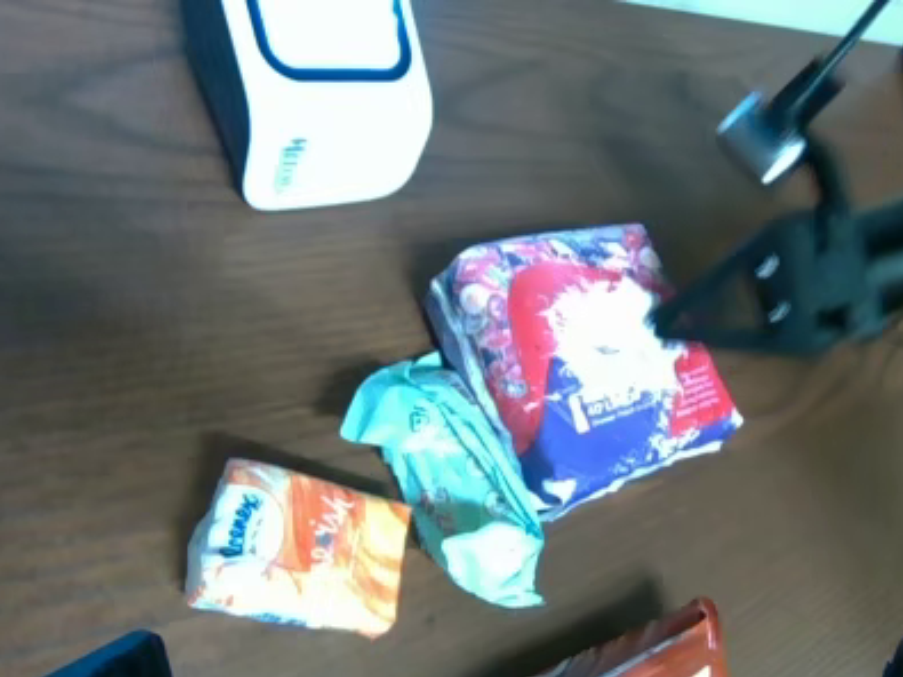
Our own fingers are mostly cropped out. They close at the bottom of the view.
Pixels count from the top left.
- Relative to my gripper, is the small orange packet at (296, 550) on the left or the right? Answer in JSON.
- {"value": "left"}
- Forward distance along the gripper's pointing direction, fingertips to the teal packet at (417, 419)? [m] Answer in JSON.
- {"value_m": 0.196}
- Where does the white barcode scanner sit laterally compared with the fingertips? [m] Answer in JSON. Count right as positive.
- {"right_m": -0.090}
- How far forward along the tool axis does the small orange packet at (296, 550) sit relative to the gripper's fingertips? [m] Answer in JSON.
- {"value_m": 0.148}
